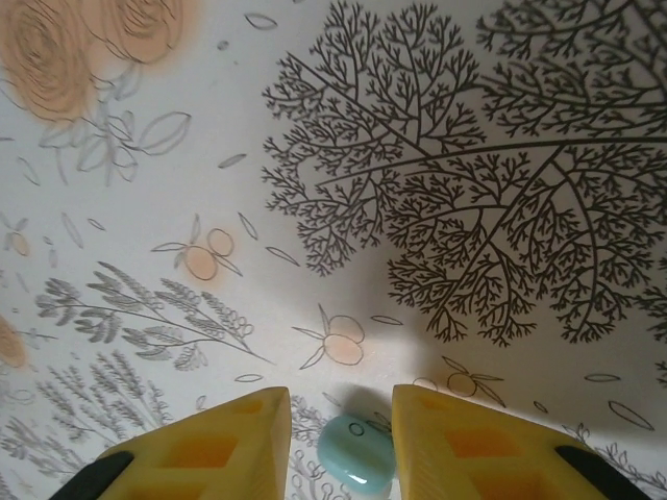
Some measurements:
Input: How far away does pixel (487, 51) sit from the point where this was shot?
Output: It's 7.2 cm away.
Input: What is the distance between the camera and pixel (515, 288)?
Output: The camera is 8.3 cm from pixel (515, 288).
Input: Is it pixel (634, 386) or pixel (165, 361) that's closer to the camera?
Output: Should be pixel (634, 386).
Input: Okay, pixel (608, 274) versus pixel (103, 443): which one's closer to the camera?
Output: Pixel (608, 274) is closer.
Input: Measure how far pixel (608, 274) and pixel (165, 361) are from each other.
Output: My estimate is 13.3 cm.
Input: Work out how far pixel (634, 386) is from pixel (103, 443).
Output: Around 20.0 cm.
